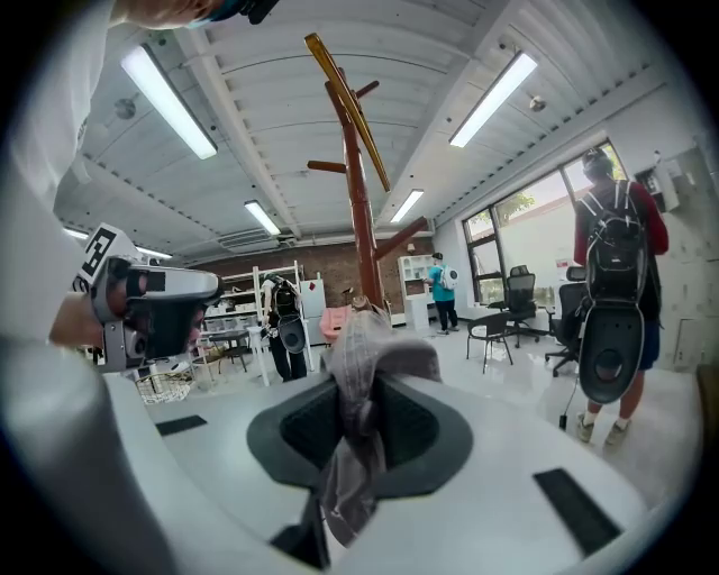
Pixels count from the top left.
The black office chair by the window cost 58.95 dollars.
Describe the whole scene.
A wide fisheye view shows a bright indoor workspace with a white ceiling, strip lights and large windows. In the foreground, dark gripper jaws hold grey fabric in front of a tall brown stand with pegs. Several people wearing backpacks stand around the room among chairs and shelves.

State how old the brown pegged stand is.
Can't tell from the photo

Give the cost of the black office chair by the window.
The black office chair by the window cost 58.95 dollars.

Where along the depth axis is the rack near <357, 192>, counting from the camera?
about 0.26 m

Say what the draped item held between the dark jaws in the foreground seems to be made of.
Soft grey fabric

